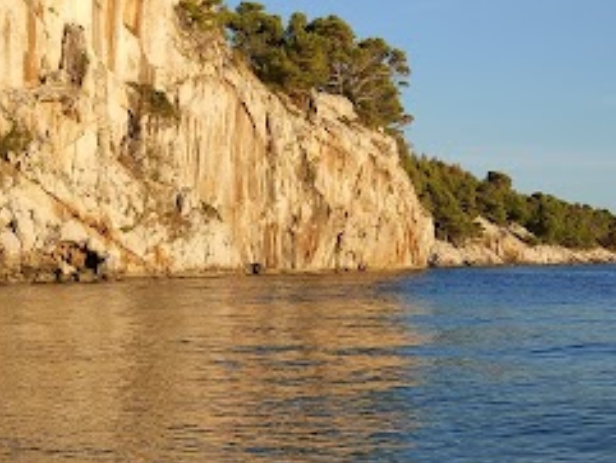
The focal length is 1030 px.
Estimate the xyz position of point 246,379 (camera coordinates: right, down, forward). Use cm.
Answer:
(-128, 307, 2124)

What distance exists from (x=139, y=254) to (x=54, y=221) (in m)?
10.6

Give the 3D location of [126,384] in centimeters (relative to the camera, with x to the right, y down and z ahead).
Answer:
(-353, 299, 1978)

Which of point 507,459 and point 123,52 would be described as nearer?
point 507,459

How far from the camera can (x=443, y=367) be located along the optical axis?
81.2 ft

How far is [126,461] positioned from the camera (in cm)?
1273

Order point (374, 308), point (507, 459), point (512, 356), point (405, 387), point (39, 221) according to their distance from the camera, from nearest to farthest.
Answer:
point (507, 459) < point (405, 387) < point (512, 356) < point (374, 308) < point (39, 221)

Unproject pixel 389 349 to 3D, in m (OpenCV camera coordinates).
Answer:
(2.24, 3.28, 28.90)

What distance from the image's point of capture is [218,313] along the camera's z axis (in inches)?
1597

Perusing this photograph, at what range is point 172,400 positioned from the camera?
17985 mm

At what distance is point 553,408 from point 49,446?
30.7 feet

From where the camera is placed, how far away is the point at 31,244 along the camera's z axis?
60431mm

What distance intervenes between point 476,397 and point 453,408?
5.14ft

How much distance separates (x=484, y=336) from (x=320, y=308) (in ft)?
41.1

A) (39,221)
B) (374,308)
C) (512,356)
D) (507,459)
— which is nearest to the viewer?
(507,459)

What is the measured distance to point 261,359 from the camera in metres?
25.1

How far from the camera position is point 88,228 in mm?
68320

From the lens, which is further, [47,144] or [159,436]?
[47,144]

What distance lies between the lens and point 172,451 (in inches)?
530

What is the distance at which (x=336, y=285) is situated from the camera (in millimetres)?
70807

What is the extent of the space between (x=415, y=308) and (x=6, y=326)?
21992 mm

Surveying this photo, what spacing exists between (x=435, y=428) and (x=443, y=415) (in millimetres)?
1296

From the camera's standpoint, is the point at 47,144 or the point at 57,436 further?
the point at 47,144
